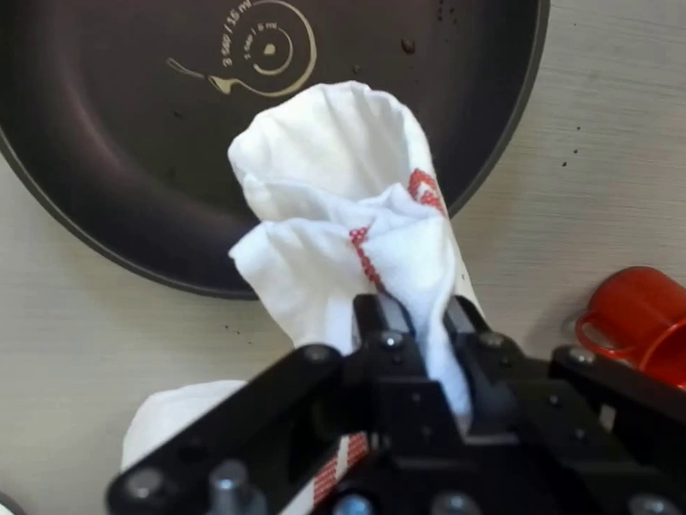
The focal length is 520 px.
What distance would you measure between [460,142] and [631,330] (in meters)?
0.26

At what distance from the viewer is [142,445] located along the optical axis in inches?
16.80

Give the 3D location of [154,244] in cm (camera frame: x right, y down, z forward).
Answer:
(-12.0, -0.8, 32.7)

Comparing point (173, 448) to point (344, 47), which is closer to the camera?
point (173, 448)

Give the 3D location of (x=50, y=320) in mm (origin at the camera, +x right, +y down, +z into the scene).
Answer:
(-227, 49, 395)

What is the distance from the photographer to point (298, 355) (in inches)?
4.80

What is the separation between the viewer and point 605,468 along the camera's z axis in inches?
3.23

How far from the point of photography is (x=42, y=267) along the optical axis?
0.37 meters

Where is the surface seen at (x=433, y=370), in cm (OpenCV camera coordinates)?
(2.4, 3.0, 13.9)

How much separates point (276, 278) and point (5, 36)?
0.674 feet

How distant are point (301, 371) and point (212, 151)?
262mm

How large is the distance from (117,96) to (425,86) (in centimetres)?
20.0

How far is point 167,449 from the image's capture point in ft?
0.30

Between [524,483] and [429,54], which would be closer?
[524,483]

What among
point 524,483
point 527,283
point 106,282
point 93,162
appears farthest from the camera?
point 527,283

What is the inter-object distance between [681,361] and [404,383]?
514 millimetres

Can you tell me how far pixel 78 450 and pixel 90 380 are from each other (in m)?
0.09

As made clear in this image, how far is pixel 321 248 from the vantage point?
16.8cm

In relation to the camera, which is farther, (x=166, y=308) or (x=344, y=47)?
(x=166, y=308)

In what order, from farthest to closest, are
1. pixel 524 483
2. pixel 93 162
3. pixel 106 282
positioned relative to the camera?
pixel 106 282 → pixel 93 162 → pixel 524 483

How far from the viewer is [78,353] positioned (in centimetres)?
41.5

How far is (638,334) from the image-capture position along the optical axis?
0.47 meters

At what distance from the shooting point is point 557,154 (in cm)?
42.6
